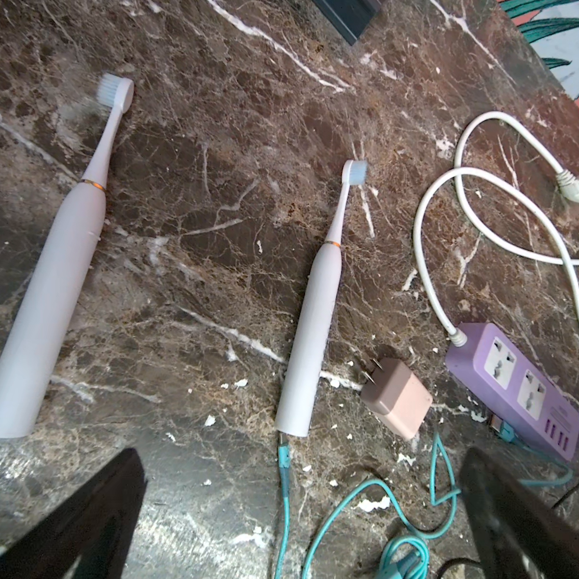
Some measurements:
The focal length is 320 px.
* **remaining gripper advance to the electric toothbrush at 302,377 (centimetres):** 11.4
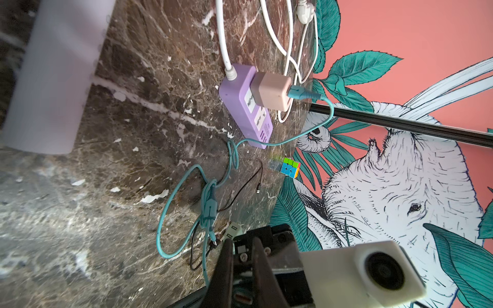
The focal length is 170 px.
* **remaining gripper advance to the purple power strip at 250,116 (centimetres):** 17.8
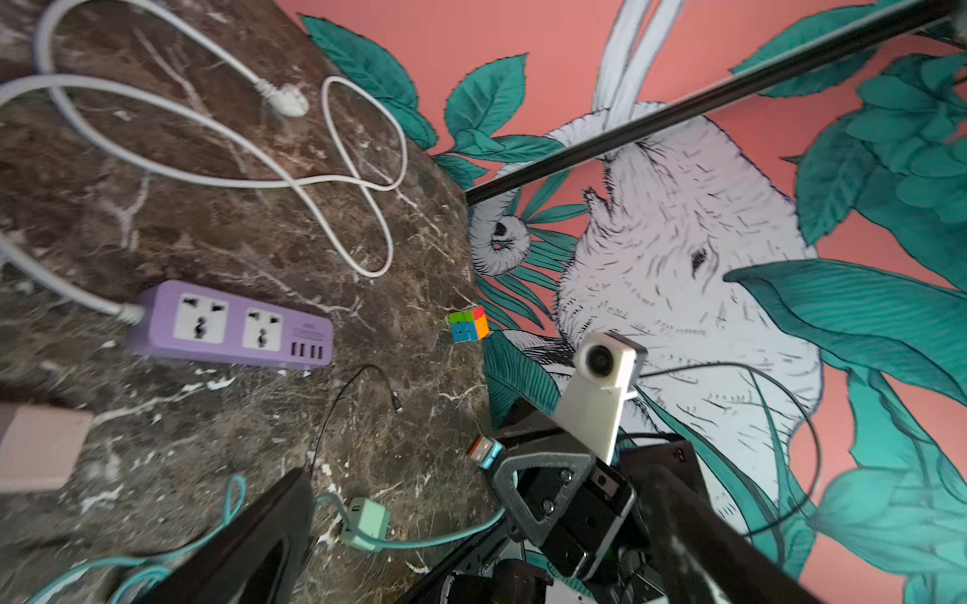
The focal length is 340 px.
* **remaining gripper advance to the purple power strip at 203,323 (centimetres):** 16.8
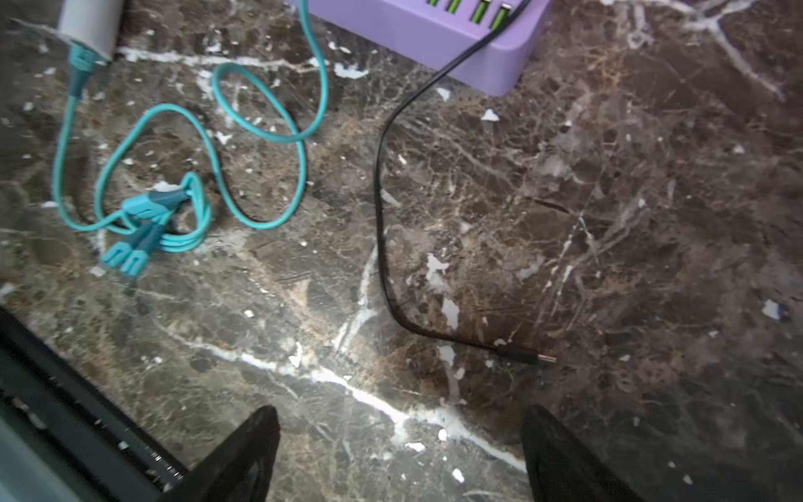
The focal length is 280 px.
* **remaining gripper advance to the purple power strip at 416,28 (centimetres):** 10.1
